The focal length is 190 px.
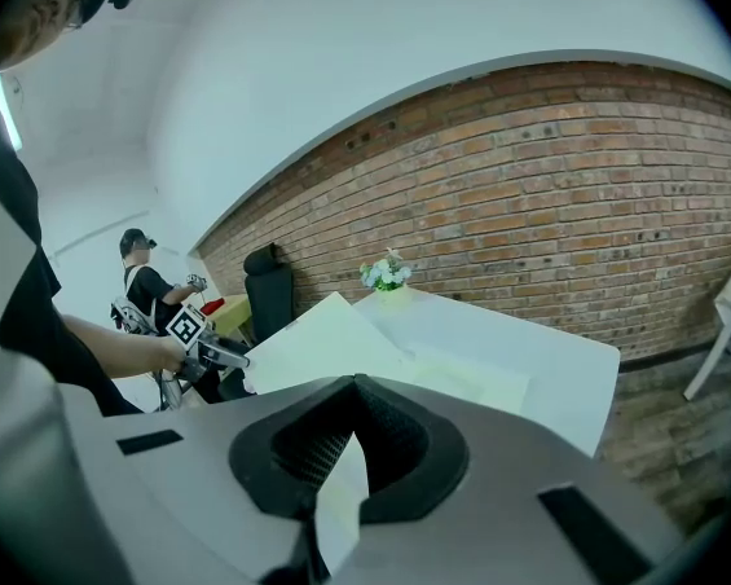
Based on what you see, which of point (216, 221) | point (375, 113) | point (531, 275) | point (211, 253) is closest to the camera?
point (375, 113)

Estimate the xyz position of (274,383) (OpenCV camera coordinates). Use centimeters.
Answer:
(-20.7, 21.4, 40.8)

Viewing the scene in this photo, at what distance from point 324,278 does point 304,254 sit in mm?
193

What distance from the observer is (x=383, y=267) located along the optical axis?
623 millimetres

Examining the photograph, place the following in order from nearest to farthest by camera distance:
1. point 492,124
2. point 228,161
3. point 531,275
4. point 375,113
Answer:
point 492,124, point 375,113, point 531,275, point 228,161

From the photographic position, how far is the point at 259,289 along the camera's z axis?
1.252m

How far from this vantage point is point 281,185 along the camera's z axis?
3.136ft

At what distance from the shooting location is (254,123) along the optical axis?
65.2 centimetres

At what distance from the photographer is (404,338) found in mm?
546

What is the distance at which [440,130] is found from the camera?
55.6 centimetres

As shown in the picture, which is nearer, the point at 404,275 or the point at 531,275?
the point at 404,275

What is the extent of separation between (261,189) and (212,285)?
1788 mm

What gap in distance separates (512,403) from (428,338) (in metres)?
0.260

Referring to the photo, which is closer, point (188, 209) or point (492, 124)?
point (492, 124)

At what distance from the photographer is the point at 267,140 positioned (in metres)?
0.684

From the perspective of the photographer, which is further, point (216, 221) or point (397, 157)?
point (216, 221)

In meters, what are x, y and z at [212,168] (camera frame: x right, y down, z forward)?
(-0.967, -0.781, 0.904)

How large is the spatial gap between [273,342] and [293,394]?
414 millimetres

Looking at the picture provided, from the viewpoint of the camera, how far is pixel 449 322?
535 millimetres

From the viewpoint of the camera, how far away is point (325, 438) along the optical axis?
0.079m

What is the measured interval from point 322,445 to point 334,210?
0.969 metres

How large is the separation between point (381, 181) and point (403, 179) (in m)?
0.095

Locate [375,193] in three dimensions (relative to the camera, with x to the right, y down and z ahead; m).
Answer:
(0.048, -0.427, 0.786)
